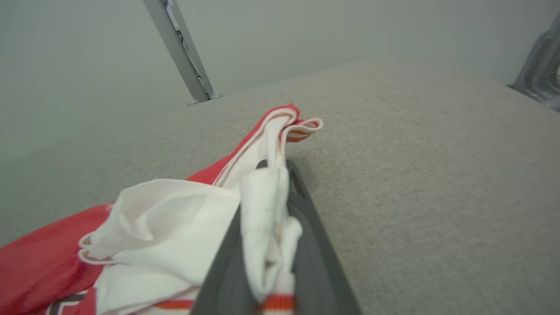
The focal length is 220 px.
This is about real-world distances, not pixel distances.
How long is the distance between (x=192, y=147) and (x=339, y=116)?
6.20 inches

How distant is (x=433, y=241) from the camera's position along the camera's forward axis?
12.1 cm

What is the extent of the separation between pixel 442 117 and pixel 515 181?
78 mm

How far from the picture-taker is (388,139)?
0.603 feet

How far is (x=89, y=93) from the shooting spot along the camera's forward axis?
0.550 m

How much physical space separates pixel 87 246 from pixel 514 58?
1.040m

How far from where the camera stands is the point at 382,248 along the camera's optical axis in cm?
12.3

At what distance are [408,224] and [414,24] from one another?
0.622 m

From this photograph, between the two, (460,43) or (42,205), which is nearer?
(42,205)

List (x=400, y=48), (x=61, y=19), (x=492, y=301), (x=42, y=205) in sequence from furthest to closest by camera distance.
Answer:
1. (x=400, y=48)
2. (x=61, y=19)
3. (x=42, y=205)
4. (x=492, y=301)

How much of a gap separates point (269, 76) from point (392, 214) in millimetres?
534

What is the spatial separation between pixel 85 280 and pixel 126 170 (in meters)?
0.119

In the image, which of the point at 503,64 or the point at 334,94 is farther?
the point at 503,64

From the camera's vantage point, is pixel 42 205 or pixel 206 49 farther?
pixel 206 49

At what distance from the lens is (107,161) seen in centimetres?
24.1

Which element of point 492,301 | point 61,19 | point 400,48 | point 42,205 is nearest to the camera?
point 492,301

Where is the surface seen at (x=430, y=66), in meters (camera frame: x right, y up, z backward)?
(0.192, 0.113, -0.267)

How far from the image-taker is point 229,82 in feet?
1.937

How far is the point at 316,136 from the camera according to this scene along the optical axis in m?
0.202

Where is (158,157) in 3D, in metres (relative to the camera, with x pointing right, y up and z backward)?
(-0.129, -0.003, -0.225)

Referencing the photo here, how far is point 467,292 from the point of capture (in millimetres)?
102

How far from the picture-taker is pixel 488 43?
1.917 ft

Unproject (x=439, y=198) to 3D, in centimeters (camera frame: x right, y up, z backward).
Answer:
(10.6, -2.9, -13.9)
